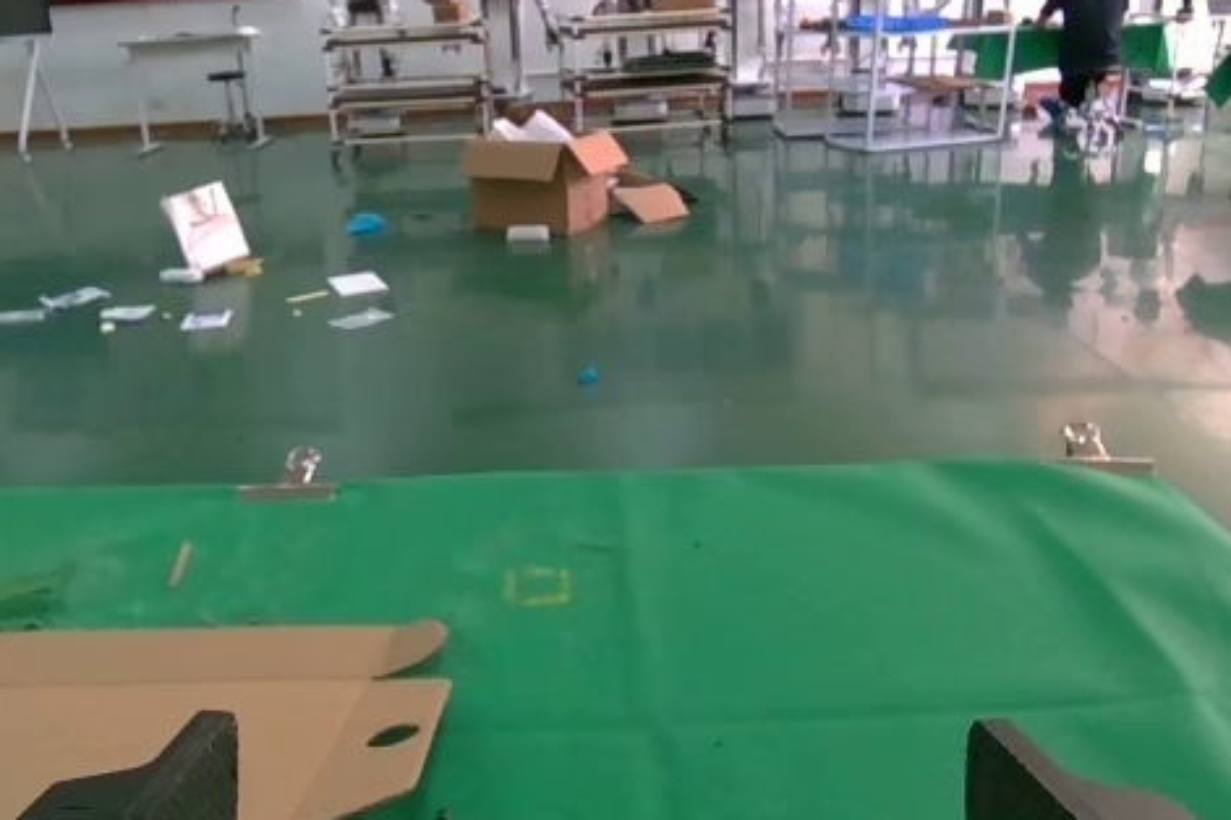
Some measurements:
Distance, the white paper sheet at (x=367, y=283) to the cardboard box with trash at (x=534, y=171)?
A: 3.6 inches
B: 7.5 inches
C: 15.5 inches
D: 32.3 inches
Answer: D
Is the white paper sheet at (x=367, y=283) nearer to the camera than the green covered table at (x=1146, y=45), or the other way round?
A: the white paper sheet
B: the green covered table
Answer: A
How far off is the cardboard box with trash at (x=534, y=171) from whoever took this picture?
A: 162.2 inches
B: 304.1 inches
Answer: A
